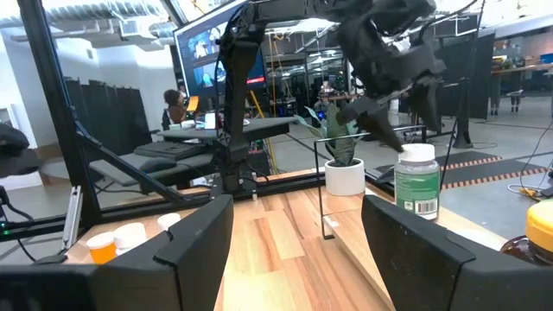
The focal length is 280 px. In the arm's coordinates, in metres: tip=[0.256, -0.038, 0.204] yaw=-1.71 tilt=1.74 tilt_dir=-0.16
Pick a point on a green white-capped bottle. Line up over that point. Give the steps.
Green white-capped bottle: pixel (416, 180)
Where the gripper would land: below the picture
Error right in the picture: about 0.193 m
Error up in the picture: about 0.296 m
Picture right, in the arm's axes = (cos(yaw), sin(yaw)) = (cos(-1.71), sin(-1.71)) = (-0.139, -0.990)
Picture up, in the arm's axes = (-sin(yaw), cos(yaw)) = (0.990, -0.139)
Move = error right * picture right + error up * picture up = 0.193 * (-0.139, -0.990) + 0.296 * (0.990, -0.139) = (0.266, -0.232) m
Target = tip + move = (0.256, -0.038) + (0.266, -0.232) = (0.522, -0.270) m
Length of the move = sqrt(0.266^2 + (-0.232)^2) = 0.353 m
Lined up already (within 0.02 m)? 0.353 >= 0.02, so no
